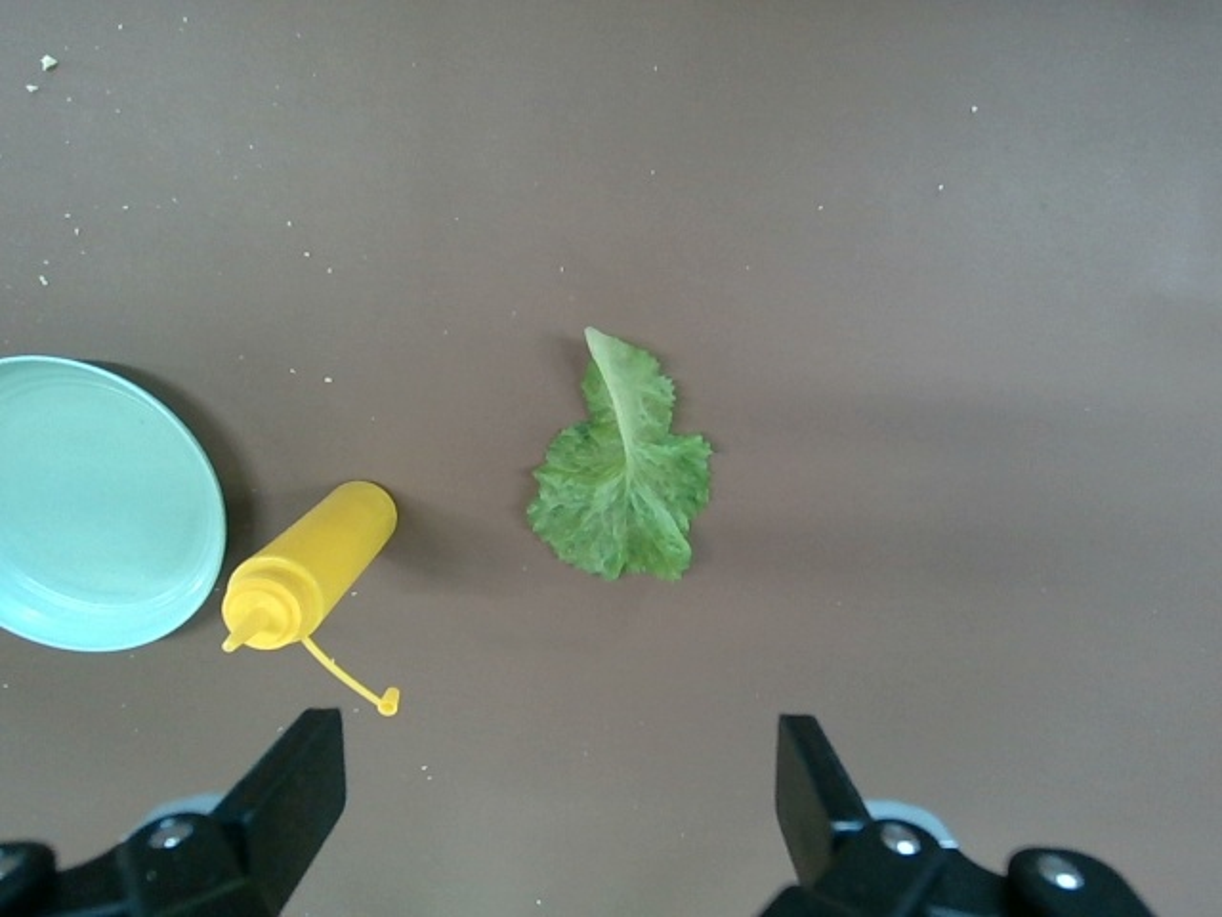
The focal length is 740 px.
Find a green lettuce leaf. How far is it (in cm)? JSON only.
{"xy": [621, 478], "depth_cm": 46.7}
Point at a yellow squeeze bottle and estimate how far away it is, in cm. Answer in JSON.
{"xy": [281, 593], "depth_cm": 34.8}
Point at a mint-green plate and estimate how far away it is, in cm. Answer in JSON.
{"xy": [111, 507], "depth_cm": 48.5}
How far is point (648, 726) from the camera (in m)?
0.54
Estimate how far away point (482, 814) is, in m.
0.56
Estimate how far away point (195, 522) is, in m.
0.48
